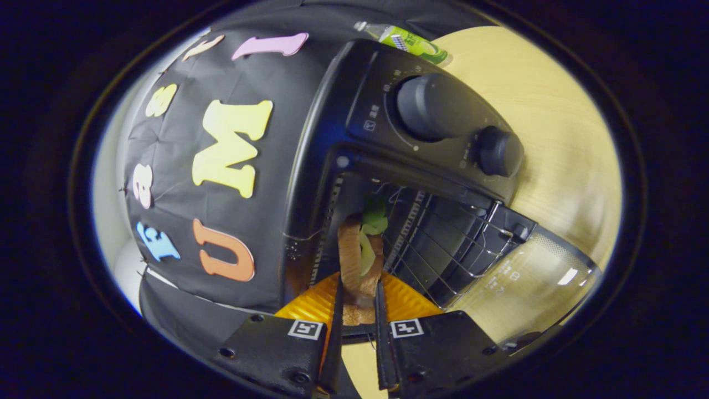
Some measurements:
Depth estimate for the black toaster oven seen at column 354, row 111, please. In millimeters, please. Just the number.
60
What depth does the camera see the point at column 317, row 152 at? In millimeters, please. Just the number.
66
Who is nearer to the camera, the point at column 332, row 292 or the point at column 375, row 122?
point at column 375, row 122
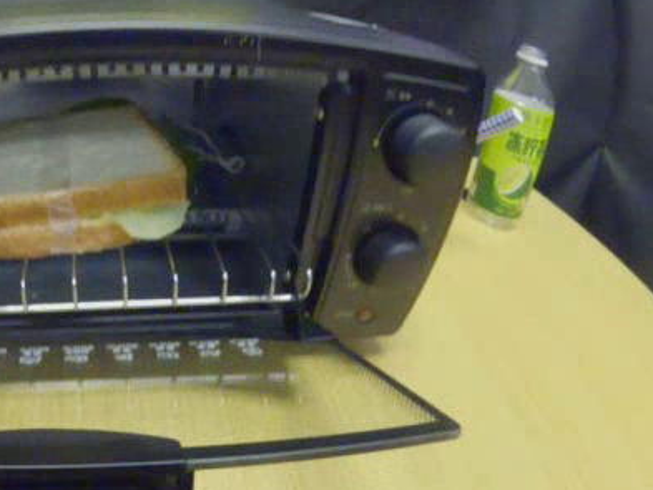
Depth estimate for the point at column 396, row 276, please. In millimeters, please. Just the number.
268
What depth does the camera see the black toaster oven seen at column 406, row 211 at? In millimeters, please. Just the number.
258
Who is nearer to the camera, the point at column 474, row 351 or the point at column 328, row 10?
point at column 474, row 351
